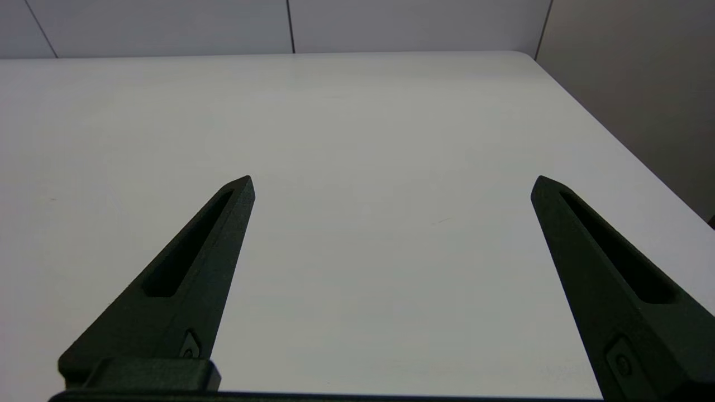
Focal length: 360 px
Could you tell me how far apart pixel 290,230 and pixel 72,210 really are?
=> about 223mm
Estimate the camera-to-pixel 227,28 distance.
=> about 609mm
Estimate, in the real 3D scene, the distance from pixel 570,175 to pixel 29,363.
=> about 474mm
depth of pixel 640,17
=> about 528mm
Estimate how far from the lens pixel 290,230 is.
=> about 320mm
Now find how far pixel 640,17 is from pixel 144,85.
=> about 755mm
